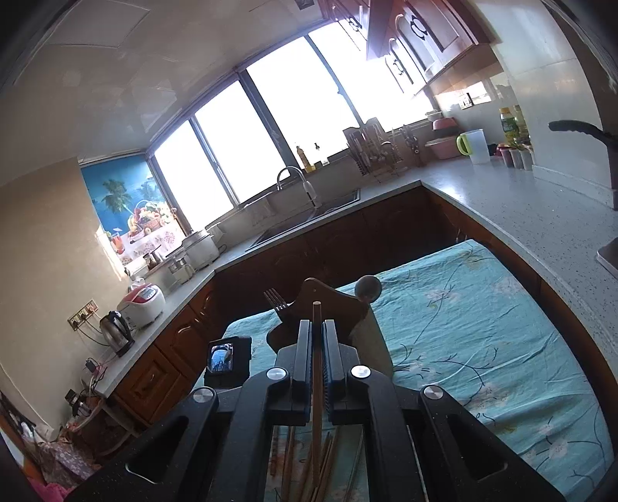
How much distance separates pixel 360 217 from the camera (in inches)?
47.75

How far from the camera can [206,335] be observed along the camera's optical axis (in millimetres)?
1298

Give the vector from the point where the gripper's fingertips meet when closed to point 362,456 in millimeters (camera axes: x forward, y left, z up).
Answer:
(93, -60, -204)

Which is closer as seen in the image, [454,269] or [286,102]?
[454,269]

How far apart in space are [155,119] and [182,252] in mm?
1325

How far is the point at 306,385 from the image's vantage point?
7.4 cm

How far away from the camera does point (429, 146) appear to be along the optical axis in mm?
1255

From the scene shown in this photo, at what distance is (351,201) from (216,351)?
3.739ft

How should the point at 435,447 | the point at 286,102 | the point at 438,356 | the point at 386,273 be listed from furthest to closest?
1. the point at 286,102
2. the point at 386,273
3. the point at 438,356
4. the point at 435,447

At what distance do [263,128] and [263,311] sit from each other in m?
1.482

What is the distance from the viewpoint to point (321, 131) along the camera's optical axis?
167.3 cm

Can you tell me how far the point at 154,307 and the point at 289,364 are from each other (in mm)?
1398

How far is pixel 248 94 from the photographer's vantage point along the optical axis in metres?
1.604

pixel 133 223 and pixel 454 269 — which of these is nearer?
pixel 454 269

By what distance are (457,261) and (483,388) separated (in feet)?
1.031

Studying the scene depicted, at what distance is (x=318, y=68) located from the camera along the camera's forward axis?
1.434 metres

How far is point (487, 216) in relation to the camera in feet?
1.500

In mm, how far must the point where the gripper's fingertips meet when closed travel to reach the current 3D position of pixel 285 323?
232

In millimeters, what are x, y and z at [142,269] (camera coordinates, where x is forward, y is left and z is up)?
(1517, 1343, -34)

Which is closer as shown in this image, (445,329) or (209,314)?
(445,329)

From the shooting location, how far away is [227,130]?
5.879 feet

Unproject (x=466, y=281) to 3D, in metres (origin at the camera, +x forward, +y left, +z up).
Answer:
(0.403, -0.301, -0.033)

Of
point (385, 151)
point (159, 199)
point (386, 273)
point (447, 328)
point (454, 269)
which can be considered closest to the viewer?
point (447, 328)

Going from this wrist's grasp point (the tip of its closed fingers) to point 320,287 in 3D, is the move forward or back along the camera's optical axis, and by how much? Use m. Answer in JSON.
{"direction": "forward", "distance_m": 0.182}

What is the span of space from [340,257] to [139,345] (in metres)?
1.199

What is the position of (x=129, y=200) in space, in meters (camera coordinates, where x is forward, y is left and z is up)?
(1.645, 1.691, 0.595)

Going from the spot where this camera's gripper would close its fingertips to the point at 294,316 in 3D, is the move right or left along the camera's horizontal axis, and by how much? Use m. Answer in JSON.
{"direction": "left", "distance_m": 0.030}
